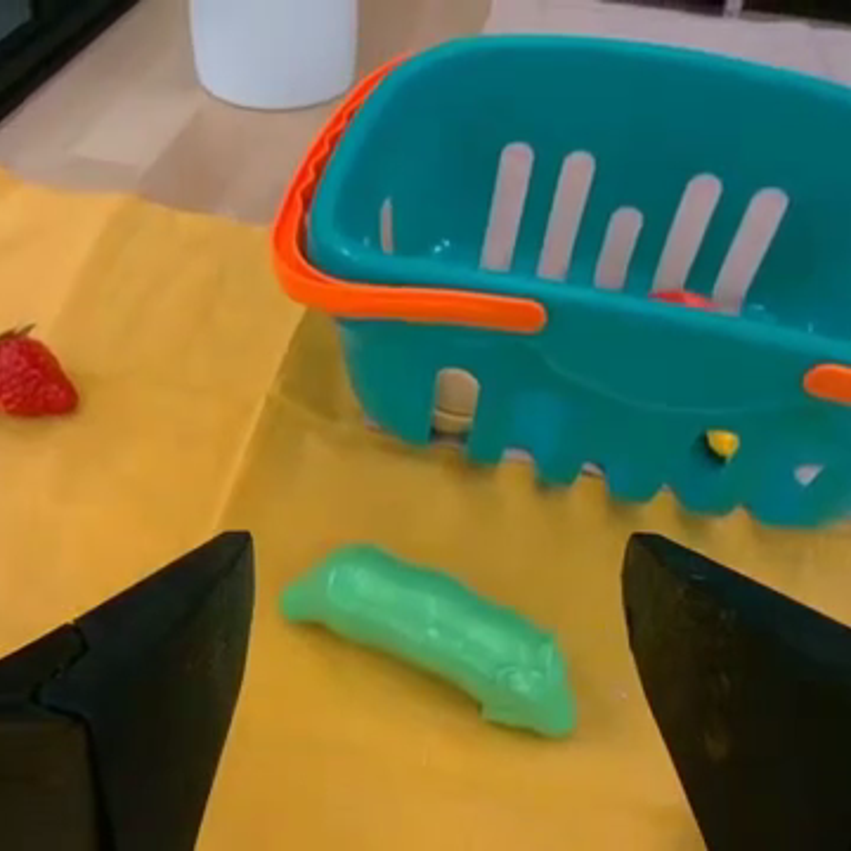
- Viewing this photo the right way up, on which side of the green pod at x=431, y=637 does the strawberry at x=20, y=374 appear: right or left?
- left
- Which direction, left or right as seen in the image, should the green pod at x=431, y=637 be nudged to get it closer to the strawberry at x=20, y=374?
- left
